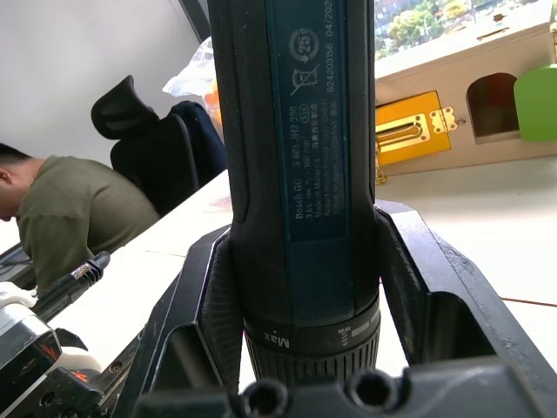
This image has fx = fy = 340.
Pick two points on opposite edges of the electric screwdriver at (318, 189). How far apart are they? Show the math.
Real span ≈ 3.1 cm
Opposite edges: (231, 193), (373, 187)
Apparent span = √((373 − 231)² + (193 − 187)²) = 142 px
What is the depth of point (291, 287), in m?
0.076
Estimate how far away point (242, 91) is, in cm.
6.5
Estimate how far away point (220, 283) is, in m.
0.073
